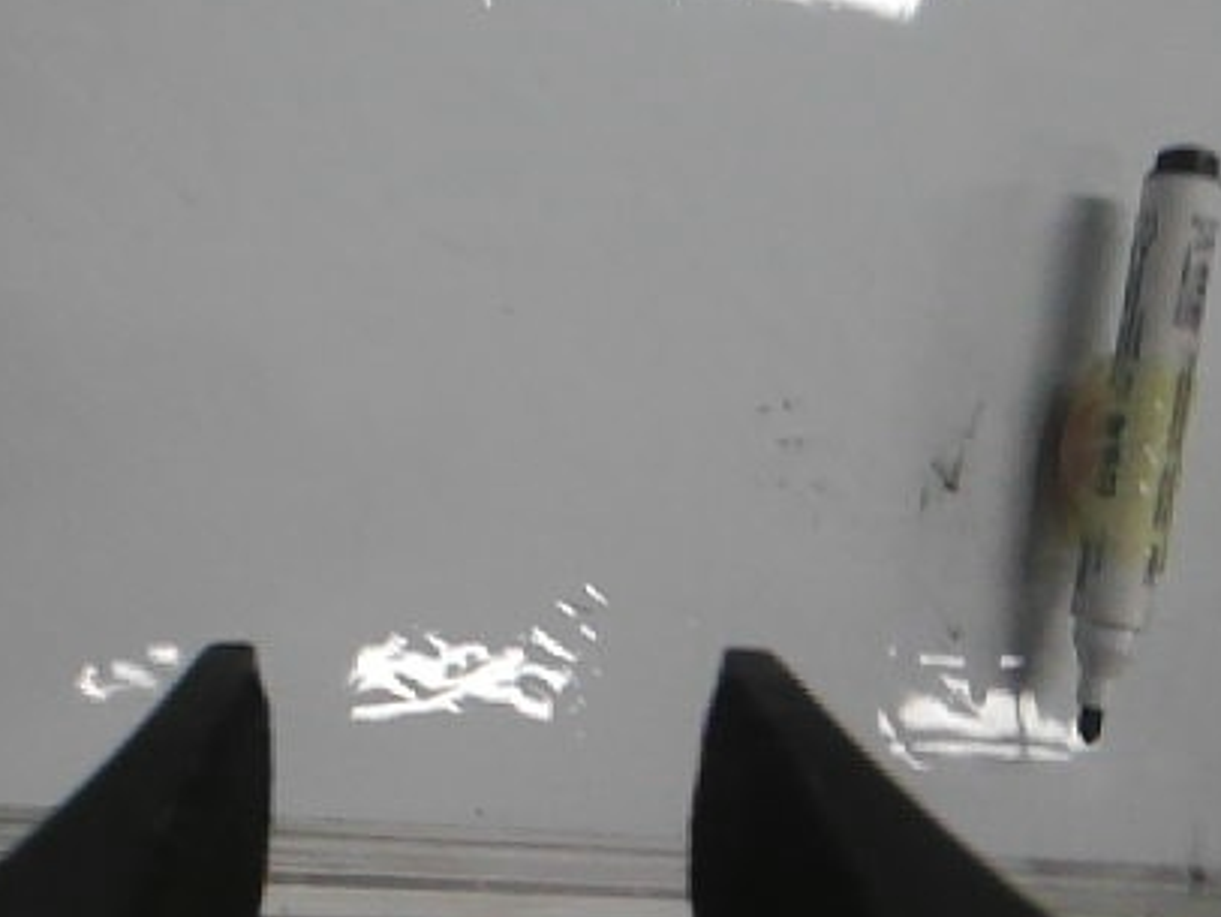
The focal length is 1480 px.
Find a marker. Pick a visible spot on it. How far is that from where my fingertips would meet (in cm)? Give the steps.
Where the fingertips would meet: at (487, 752), depth ≈ 11.6 cm
Marker: at (1129, 497), depth ≈ 31.0 cm
Forward = object depth − fingertip depth = 31.0 − 11.6 = 19.4 cm
Right of the fingertips ≈ 13.2 cm
Down from the fingertips ≈ 0.2 cm
Distance = √(forward² + right² + down²) = √(19.4² + 13.2² + 0.2²) = 23.5 cm
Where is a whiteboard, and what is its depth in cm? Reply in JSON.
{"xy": [124, 217], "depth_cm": 27.5}
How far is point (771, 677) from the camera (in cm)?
10.8
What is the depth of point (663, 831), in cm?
30.2
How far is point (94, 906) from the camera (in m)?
0.08
